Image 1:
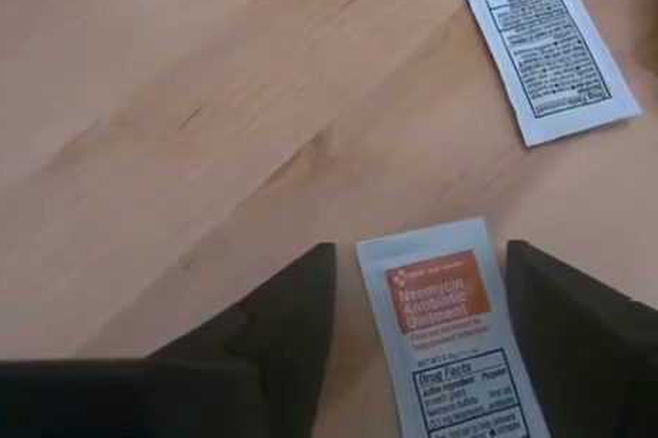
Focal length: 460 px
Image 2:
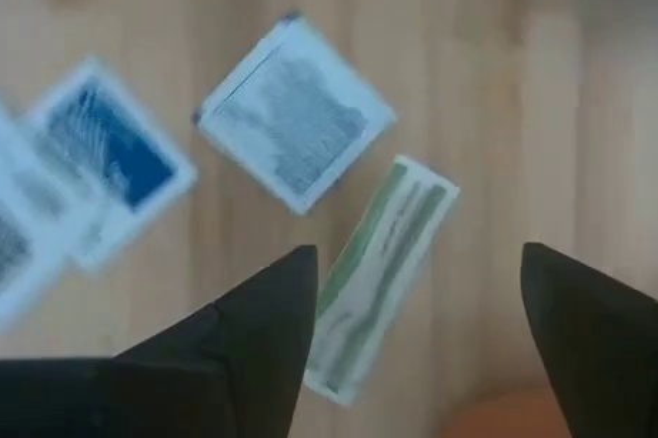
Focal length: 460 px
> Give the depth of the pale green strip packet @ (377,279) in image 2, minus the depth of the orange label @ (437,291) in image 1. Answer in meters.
0.058 metres
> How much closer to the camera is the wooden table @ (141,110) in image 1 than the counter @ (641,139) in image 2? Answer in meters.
0.057 metres
